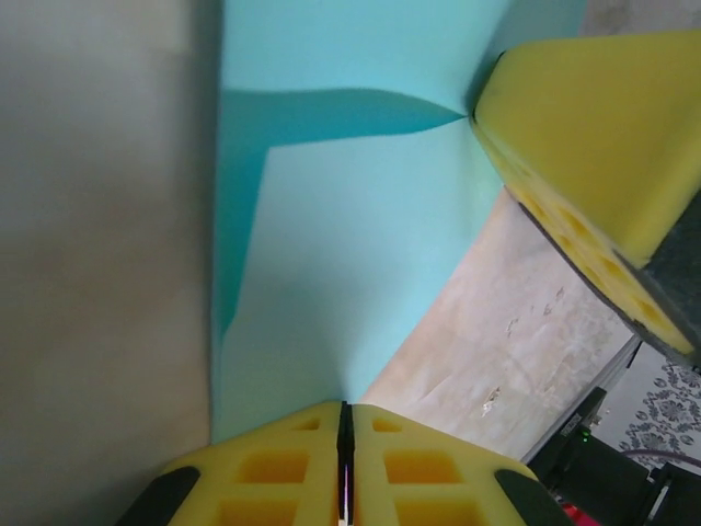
In camera coordinates, the sheet at (351, 263) has a depth of 7.9 centimeters.
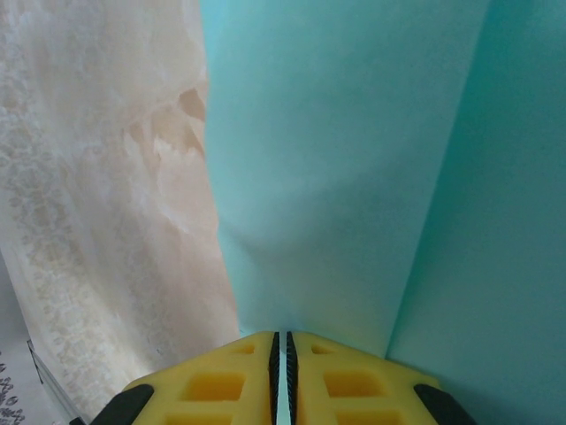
In camera coordinates, the turquoise paper at (355, 177) has a depth of 7.0 centimeters.
